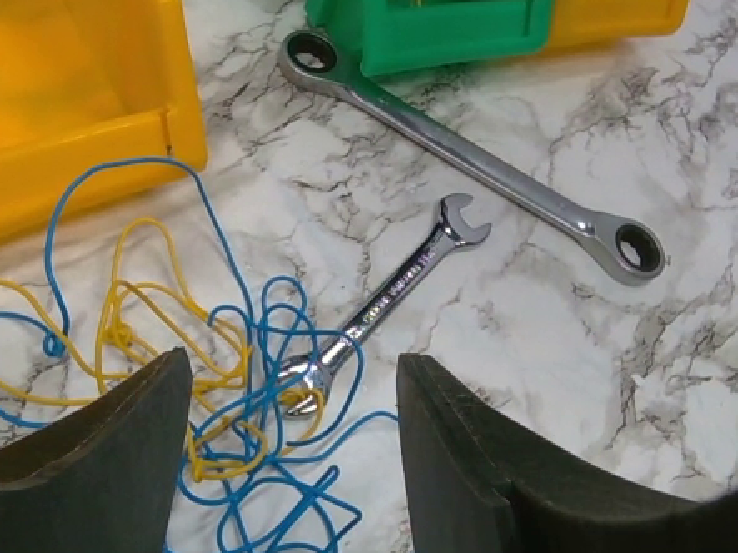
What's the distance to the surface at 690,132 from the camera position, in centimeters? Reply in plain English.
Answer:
Looking through the camera, the surface at 690,132 is about 43.7 cm away.
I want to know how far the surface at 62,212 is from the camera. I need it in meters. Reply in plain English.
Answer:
The distance from the camera to the surface at 62,212 is 0.238 m.
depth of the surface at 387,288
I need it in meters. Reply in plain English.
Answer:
From the viewpoint of this photo, the surface at 387,288 is 0.297 m away.
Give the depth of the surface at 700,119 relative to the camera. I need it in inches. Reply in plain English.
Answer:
In camera coordinates, the surface at 700,119 has a depth of 17.6 in.
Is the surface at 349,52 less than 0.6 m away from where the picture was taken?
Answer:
yep
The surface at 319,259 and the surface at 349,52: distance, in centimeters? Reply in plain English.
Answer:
Measured in 3D, the distance from the surface at 319,259 to the surface at 349,52 is 11.5 cm.
